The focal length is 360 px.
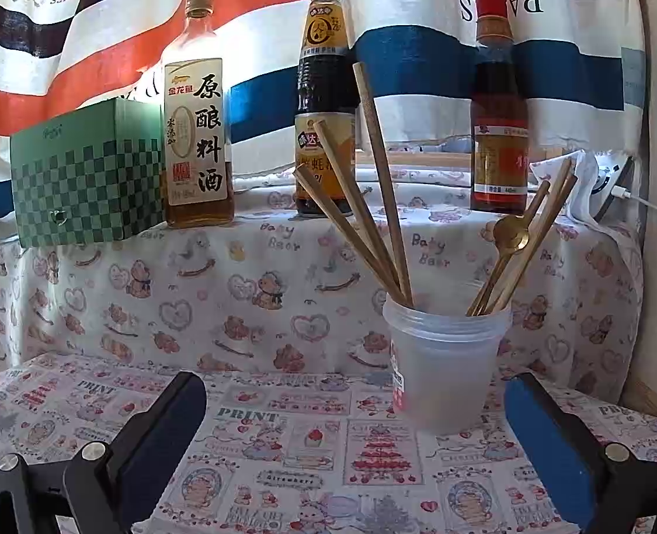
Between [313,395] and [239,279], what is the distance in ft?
0.41

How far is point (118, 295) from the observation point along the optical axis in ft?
1.06

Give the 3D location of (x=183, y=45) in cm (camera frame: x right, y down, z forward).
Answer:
(-14.7, -21.7, 28.4)

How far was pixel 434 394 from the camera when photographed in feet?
0.78

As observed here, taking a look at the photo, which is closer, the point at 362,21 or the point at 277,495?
the point at 277,495

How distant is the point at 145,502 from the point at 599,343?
44.5 centimetres

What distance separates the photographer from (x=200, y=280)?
0.32 m

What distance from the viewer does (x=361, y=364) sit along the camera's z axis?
0.34 m

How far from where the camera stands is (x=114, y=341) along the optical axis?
0.35 meters

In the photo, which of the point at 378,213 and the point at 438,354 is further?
the point at 378,213

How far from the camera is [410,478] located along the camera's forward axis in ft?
0.68

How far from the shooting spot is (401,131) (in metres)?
0.28

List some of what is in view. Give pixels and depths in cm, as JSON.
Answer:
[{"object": "translucent plastic cup", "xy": [442, 367], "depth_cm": 22.7}, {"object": "red-capped bottle", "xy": [499, 110], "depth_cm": 30.9}, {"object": "gold spoon", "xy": [510, 233], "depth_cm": 23.9}]

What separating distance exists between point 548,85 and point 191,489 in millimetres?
467

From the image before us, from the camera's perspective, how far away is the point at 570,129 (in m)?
0.28

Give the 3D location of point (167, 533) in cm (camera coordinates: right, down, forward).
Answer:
(-10.1, 15.9, 15.6)

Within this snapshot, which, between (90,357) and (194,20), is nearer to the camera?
(194,20)

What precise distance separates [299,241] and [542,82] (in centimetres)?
29.4
